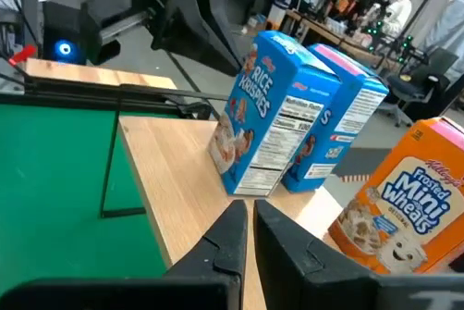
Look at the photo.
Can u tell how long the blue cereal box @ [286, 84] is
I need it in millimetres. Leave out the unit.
125
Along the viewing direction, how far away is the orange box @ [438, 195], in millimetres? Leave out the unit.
191
